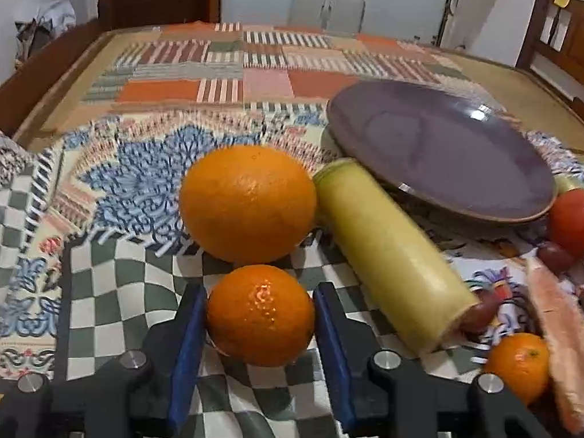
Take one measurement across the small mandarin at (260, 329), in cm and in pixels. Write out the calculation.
Actual size ≈ 3.3 cm
Opposite edges: (260, 264), (260, 367)
Apparent size = 367 - 264 = 103 px
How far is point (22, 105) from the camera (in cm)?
59.2
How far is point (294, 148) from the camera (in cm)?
25.6
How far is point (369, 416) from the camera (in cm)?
6.0
